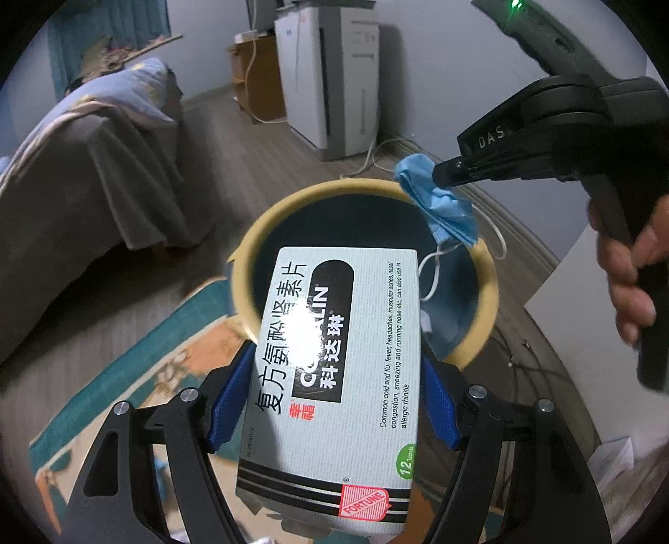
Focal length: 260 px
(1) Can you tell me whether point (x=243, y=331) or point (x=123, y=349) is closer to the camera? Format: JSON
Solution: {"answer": "point (x=243, y=331)"}
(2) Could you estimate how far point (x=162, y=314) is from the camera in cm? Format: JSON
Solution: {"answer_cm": 51.4}
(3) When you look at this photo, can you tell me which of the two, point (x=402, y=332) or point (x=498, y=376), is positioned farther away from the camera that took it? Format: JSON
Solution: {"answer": "point (x=498, y=376)"}
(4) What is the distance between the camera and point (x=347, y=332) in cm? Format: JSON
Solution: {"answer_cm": 10.3}
